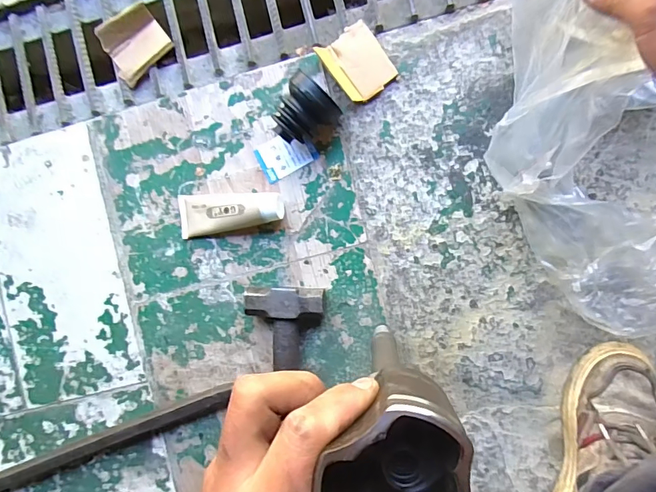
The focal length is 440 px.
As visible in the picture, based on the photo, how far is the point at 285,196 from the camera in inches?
24.63

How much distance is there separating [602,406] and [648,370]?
70 mm

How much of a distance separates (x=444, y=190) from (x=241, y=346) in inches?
14.12

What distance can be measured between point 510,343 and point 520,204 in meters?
0.191

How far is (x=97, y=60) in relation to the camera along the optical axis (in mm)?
668

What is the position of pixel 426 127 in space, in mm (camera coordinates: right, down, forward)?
(136, -163, 608)

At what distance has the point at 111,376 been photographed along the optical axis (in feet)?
2.142

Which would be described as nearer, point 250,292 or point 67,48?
point 250,292

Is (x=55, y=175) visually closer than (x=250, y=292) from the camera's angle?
No

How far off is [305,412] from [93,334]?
0.567 m

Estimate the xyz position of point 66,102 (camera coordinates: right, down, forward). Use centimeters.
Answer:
(-39.4, -21.6, 67.3)

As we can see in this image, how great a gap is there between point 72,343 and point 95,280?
4.01 inches

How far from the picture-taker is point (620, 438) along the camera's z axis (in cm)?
51.9

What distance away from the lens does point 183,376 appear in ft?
2.102

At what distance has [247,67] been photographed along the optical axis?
0.645m

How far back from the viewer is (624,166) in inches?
23.15

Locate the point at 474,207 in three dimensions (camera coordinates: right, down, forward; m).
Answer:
(0.201, -0.053, 0.603)

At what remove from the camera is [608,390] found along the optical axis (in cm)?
54.5

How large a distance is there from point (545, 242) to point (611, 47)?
0.285m

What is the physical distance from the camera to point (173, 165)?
644 mm
